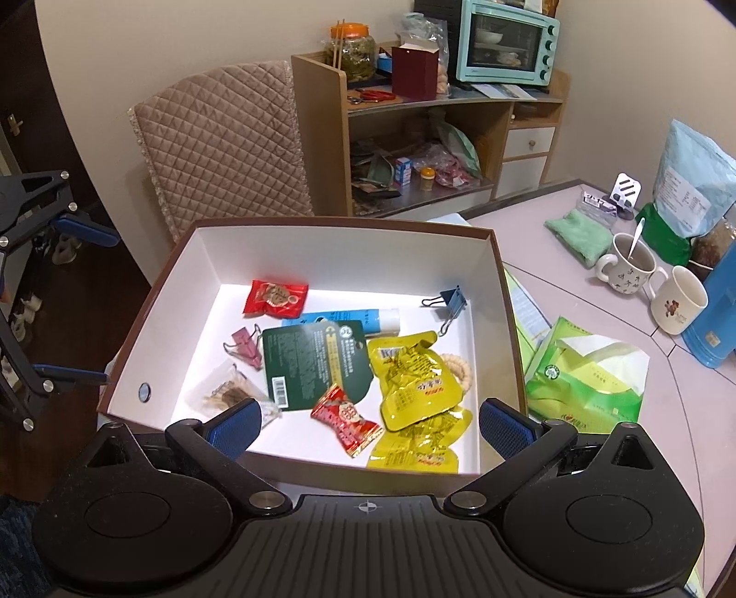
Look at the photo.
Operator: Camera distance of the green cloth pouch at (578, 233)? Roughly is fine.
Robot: 49 centimeters, roughly.
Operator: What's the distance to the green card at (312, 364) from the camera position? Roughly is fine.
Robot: About 35 centimeters.
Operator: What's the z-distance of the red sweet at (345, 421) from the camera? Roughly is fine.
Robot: 32 centimeters.
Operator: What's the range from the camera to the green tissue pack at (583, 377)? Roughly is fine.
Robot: Depth: 28 centimeters.
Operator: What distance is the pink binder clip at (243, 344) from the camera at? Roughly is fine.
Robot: Roughly 35 centimeters.
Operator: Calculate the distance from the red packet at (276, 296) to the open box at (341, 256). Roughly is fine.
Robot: approx 10 centimeters
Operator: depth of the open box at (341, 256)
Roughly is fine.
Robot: The open box at (341, 256) sits about 39 centimeters away.
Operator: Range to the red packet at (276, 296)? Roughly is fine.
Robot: Its depth is about 41 centimeters.
